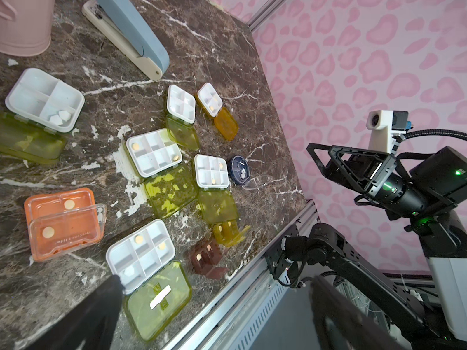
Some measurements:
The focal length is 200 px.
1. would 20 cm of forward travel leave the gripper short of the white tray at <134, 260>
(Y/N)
N
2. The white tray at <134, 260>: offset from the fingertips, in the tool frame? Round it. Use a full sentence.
Move the gripper 11 cm left, 14 cm down and 13 cm forward.
